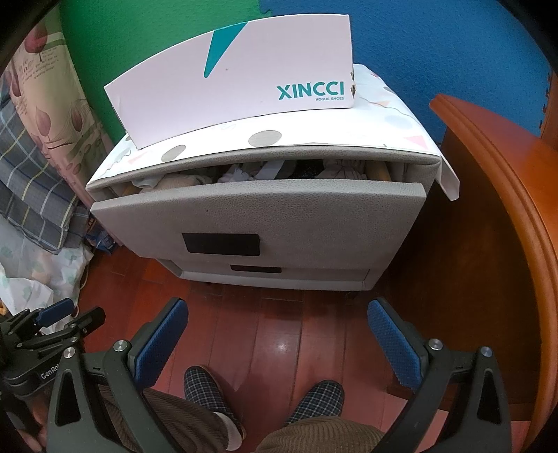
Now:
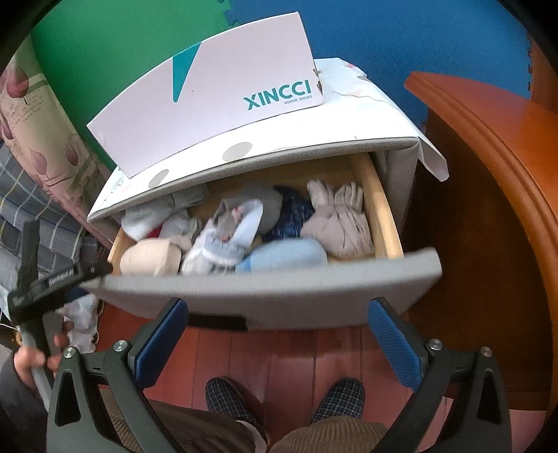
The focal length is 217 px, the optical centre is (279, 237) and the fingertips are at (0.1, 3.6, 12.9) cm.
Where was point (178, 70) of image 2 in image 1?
[217, 45]
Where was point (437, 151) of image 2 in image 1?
[453, 173]
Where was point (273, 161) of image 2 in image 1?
[303, 154]
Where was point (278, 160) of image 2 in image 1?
[307, 154]
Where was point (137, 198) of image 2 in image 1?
[147, 170]
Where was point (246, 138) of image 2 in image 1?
[274, 127]
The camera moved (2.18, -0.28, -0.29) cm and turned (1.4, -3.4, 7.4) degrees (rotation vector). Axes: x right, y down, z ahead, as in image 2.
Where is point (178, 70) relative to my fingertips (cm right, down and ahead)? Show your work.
Same point in image 1: (217, 45)
Lens distortion: too large to triangulate
Estimated depth ≈ 12.6 cm
Right of the camera ≈ -8.4 cm
Down from the camera ≈ -14.0 cm
From the fingertips = (right, down, depth) - fingertips = (-8.4, -14.0, 12.6) - (0.1, 3.6, 12.9) = (-8.5, -17.6, -0.3) cm
Between the fingers? no
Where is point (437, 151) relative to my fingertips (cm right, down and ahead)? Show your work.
Same point in image 1: (453, 173)
Lens distortion: too large to triangulate
Estimated depth ≈ 13.3 cm
Right of the camera ≈ 13.2 cm
Down from the camera ≈ -7.1 cm
From the fingertips = (right, down, depth) - fingertips = (13.2, -7.1, 13.3) - (0.1, 3.6, 12.9) = (13.1, -10.7, 0.4) cm
Between the fingers? no
